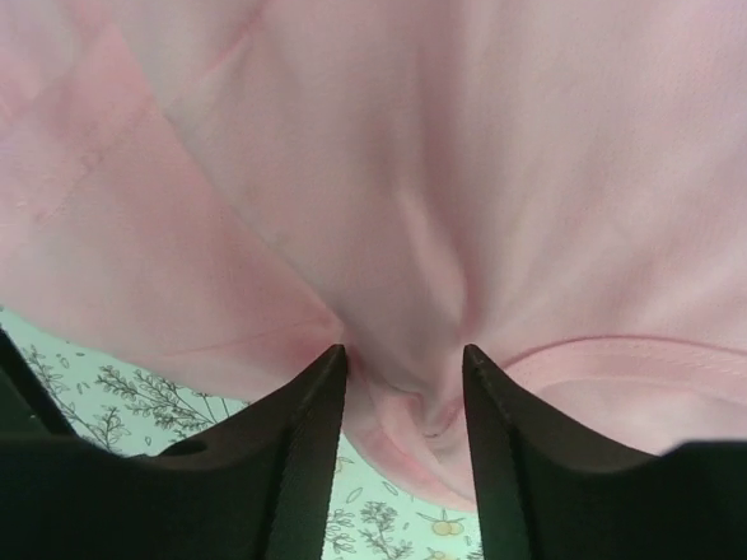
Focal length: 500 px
Project the fingertip-to-pink cloth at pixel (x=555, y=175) vector onto the approach axis: how long is it in centimeters? Roughly is fine. approximately 5 centimetres
How far should you strafe to line up with the pink cloth in centimeters? Roughly is fine. right by 5 centimetres
